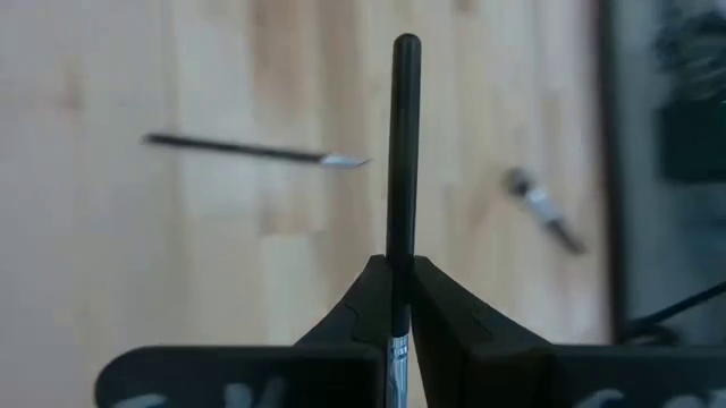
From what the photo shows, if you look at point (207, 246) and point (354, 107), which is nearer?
point (207, 246)

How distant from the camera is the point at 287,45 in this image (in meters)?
0.243

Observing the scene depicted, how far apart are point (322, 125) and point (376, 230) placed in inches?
3.35

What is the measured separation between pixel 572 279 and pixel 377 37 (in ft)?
1.057

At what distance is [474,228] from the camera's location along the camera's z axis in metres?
0.324

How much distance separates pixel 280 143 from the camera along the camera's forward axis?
23.8 cm

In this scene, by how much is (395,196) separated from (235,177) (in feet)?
0.498

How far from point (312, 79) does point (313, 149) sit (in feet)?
0.156

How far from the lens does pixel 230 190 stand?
0.222 meters

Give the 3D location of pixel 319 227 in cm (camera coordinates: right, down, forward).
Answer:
(-3.0, 1.5, 25.0)

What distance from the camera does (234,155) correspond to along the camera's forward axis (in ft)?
0.732

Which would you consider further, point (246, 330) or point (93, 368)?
point (246, 330)

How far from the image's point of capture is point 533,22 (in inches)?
14.76

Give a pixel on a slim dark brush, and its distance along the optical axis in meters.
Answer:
(404, 170), 0.098 meters

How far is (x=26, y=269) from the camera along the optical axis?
174mm

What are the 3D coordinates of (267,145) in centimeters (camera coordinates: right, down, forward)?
(-6.2, -3.8, 23.4)

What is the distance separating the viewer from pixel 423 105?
0.981 feet
